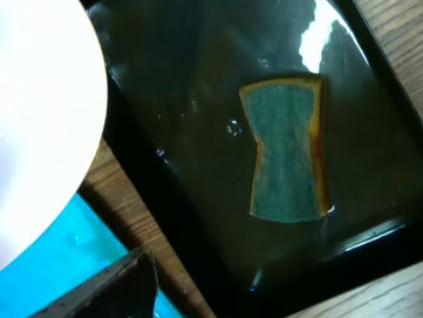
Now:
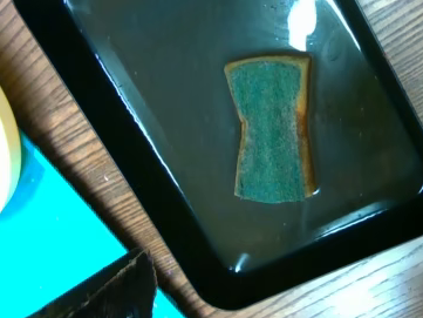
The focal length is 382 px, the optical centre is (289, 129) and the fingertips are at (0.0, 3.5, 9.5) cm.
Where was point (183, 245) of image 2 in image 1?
[198, 264]
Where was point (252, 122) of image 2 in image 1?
[267, 144]
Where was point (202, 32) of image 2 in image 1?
[217, 57]
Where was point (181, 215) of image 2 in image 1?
[196, 234]
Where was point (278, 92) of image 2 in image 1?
[291, 114]
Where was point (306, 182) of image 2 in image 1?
[320, 201]
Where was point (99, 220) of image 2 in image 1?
[116, 239]
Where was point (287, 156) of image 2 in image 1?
[301, 176]
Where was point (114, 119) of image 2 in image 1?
[133, 142]
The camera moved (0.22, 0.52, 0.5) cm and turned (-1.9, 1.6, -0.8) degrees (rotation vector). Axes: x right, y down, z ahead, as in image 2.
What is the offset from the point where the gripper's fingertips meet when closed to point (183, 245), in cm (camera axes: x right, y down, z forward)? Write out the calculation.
Match in image 1: (198, 264)
Lens distortion: small
With the camera's turn undone = (198, 264) rotated by (1.9, -1.6, 0.8) degrees = (186, 249)
Parallax in y = 249 - 245 = 4 px, too small to triangulate
Estimated depth ≈ 27.7 cm
Right of the camera = (x - centre x) · depth / focal length = (183 - 289) · 27.7 / 382 = -7.7 cm
Down from the camera = (y - centre y) · depth / focal length = (245 - 129) · 27.7 / 382 = 8.4 cm
From the fingertips = (right, down, depth) - fingertips = (-7.7, 8.4, 27.7) - (0.0, 3.5, 9.5) = (-7.7, 4.9, 18.2) cm
If I closed now, would that point be between the fingertips? no
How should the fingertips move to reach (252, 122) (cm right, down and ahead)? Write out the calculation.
Match in image 1: (267, 144)
Lens distortion: small
With the camera's turn undone = (267, 144) rotated by (1.9, -1.6, 0.8) degrees = (256, 131)
Parallax in y = 131 - 122 = 9 px, too small to triangulate
Estimated depth ≈ 26.1 cm
Right of the camera = (x - centre x) · depth / focal length = (252 - 289) · 26.1 / 382 = -2.5 cm
Down from the camera = (y - centre y) · depth / focal length = (122 - 129) · 26.1 / 382 = -0.5 cm
From the fingertips = (right, down, depth) - fingertips = (-2.5, -0.5, 26.1) - (0.0, 3.5, 9.5) = (-2.5, -4.0, 16.6) cm
If I closed now, would that point be between the fingertips? no
